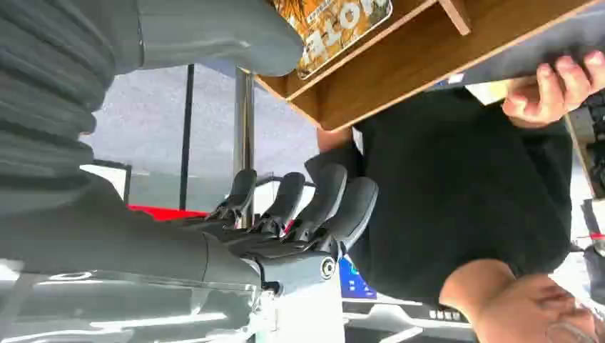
Find the printed orange card. Give the pixel, then the depth in millimetres. (Use "NOT_FOUND" if it's out of view.)

(336,25), 127 millimeters

Let me know whether the point at (330,16) is farther from the camera than 240 millimeters.

No

